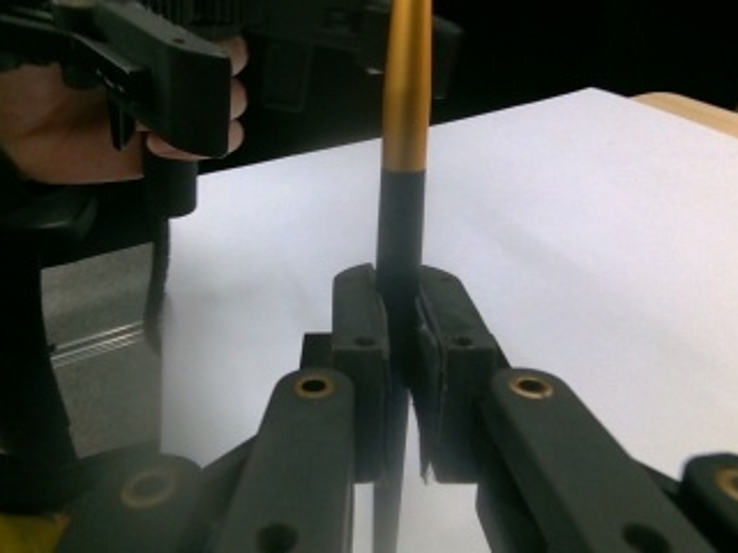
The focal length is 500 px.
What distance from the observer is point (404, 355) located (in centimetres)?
9.4

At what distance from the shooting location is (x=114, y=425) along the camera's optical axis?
44.76 inches

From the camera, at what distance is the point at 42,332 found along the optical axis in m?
0.434

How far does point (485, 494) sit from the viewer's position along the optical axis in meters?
0.075

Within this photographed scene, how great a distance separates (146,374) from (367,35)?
1.258 metres

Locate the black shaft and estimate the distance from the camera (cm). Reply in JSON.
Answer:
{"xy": [397, 247], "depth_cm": 8.9}

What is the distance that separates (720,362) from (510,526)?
25.0cm

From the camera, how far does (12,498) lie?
0.321 metres

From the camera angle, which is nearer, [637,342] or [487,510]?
[487,510]

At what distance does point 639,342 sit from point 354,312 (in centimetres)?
24.1

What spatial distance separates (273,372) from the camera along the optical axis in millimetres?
281

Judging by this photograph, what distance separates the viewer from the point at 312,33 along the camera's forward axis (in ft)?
0.596

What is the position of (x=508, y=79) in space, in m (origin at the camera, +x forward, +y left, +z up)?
(0.952, -0.262, 0.372)

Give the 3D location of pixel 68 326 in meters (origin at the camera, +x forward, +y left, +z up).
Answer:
(1.453, 0.901, -0.148)

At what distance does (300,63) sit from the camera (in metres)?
0.208

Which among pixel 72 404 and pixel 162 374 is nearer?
pixel 162 374

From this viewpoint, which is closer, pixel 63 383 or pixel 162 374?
pixel 162 374

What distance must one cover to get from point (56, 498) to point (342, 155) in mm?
385
